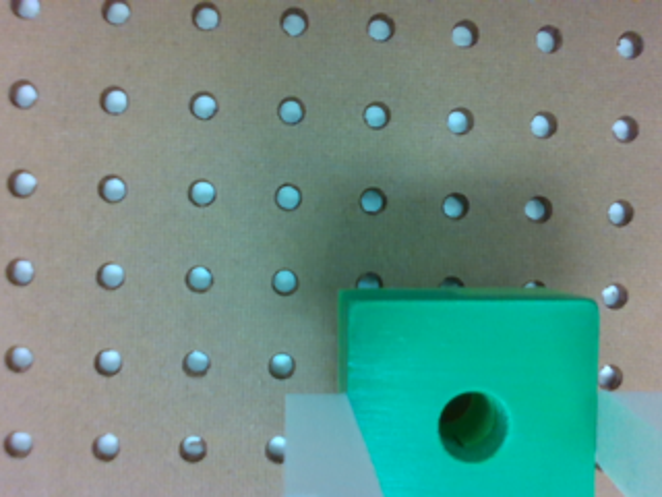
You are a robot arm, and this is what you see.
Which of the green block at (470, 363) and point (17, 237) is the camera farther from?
Point (17, 237).

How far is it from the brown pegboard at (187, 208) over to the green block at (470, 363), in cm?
9.3 centimetres.

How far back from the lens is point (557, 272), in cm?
19.5 centimetres.

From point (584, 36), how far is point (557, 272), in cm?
7.1 centimetres.

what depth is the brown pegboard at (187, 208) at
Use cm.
18.7 centimetres.

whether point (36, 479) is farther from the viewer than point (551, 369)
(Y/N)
Y.

